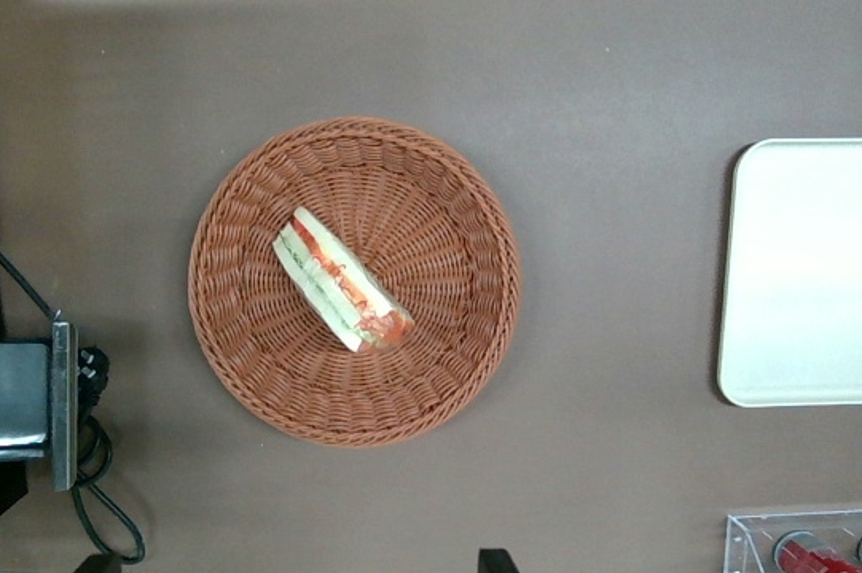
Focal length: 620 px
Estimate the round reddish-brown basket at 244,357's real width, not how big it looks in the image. 29.8 cm
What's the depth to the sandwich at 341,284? 54.2 cm
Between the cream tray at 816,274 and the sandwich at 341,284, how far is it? 47.7 cm
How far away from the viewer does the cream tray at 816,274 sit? 61.7 cm
